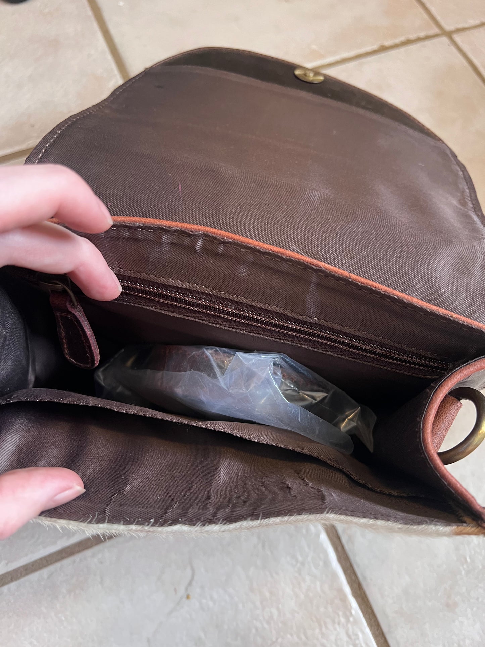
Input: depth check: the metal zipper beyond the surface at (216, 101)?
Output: nope
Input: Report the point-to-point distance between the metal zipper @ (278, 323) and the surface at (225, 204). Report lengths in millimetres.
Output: around 55 mm
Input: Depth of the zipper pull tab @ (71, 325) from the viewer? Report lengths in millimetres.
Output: around 257 mm
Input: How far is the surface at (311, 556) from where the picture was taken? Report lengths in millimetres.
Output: around 330 mm
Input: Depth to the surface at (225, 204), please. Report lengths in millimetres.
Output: around 244 mm
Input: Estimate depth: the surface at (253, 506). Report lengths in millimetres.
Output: around 231 mm
